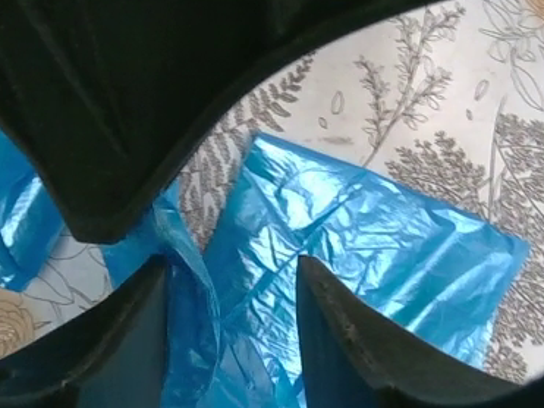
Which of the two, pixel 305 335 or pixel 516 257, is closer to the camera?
pixel 305 335

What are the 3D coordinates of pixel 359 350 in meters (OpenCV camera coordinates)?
(0.013, 0.022, 0.089)

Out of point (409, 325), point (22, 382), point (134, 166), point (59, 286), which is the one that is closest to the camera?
point (22, 382)

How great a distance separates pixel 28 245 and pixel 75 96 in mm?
89

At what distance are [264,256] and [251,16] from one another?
12.4cm

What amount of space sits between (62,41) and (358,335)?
7.1 cm

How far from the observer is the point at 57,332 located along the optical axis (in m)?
0.09

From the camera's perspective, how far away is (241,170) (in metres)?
0.20

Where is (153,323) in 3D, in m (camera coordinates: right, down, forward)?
(-0.023, 0.024, 0.113)

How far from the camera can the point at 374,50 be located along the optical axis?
219 mm

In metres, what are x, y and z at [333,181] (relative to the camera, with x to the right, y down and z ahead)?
(0.022, -0.008, 0.212)

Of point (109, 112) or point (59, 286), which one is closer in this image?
point (109, 112)

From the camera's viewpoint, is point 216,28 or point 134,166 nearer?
point 216,28

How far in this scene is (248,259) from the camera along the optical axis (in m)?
0.20

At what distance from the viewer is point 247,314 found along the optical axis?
203 mm

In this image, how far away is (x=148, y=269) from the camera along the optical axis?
13.2 centimetres

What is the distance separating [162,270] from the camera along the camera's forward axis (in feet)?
0.43

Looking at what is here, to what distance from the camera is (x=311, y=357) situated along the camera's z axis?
0.12 m

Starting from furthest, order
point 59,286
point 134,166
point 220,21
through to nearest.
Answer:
point 59,286 → point 134,166 → point 220,21

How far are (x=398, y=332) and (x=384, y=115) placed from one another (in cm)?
13.6

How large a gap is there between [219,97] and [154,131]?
1.9cm

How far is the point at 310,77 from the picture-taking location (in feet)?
0.70
